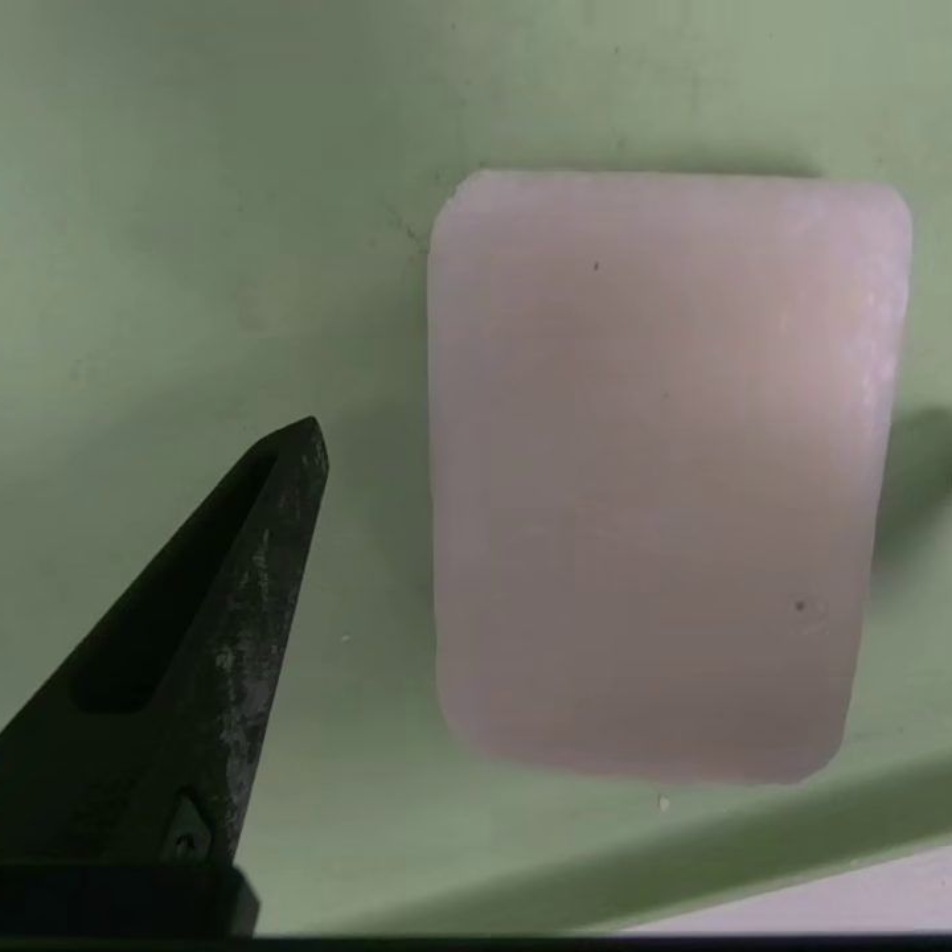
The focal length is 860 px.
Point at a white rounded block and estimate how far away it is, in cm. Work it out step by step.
Pixel: (655, 477)
Edges: (652, 779), (672, 173)
Apparent span = sqrt((672 - 652)^2 + (779 - 173)^2) = 606 px
Actual span: about 8.0 cm
Distance from the camera = focal length * actual span / apparent span = 860 * 8.0 / 606 = 11.4 cm
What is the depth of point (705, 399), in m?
0.103
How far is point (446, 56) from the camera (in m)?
0.120
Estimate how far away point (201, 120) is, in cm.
12.6
